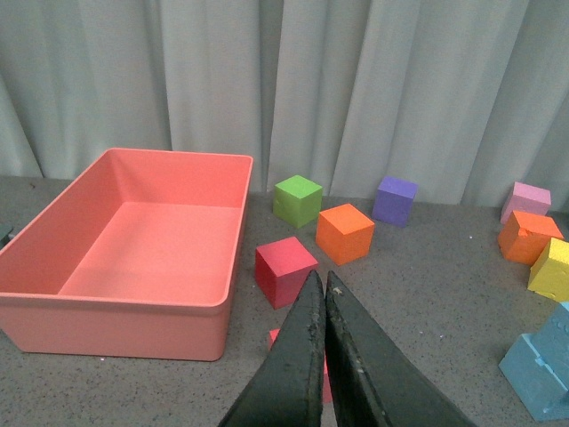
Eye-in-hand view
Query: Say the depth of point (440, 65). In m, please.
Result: Approx. 0.581 m
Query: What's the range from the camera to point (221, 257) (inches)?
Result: Approx. 21.3 in
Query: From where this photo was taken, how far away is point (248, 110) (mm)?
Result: Approx. 630 mm
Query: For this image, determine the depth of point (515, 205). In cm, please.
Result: Approx. 64.5 cm
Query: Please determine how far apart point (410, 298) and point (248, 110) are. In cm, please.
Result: Approx. 40.9 cm
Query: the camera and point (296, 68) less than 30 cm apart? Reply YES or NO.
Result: NO
